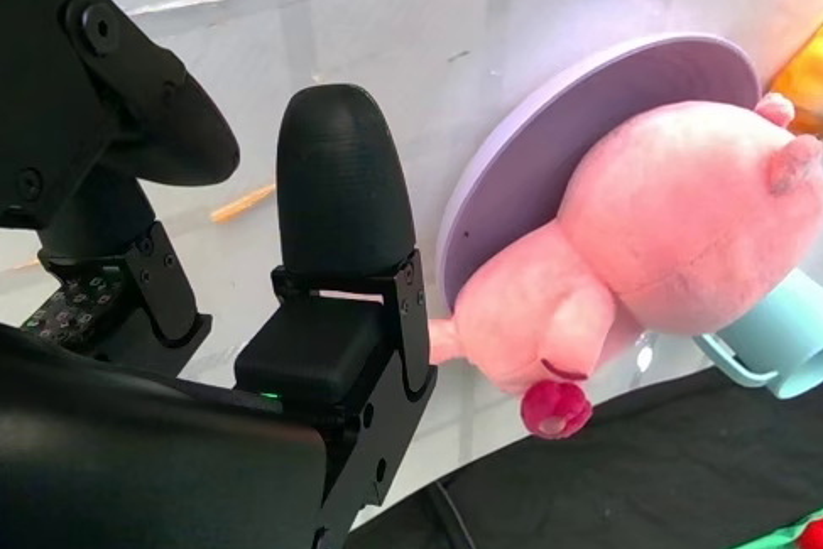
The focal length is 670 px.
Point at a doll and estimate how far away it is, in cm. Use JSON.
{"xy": [659, 254], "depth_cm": 28.4}
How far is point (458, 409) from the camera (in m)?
0.495
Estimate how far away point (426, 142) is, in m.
0.307
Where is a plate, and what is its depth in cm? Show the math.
Pixel: (541, 152)
Opposite edges: (439, 234), (728, 42)
Apparent size = √((728 − 439)² + (234 − 42)²) = 347 px
Real size ≈ 15.4 cm
Depth = focal length × real size ÷ apparent size = 670 × 15.4 ÷ 347 = 29.7 cm
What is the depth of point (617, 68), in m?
0.294
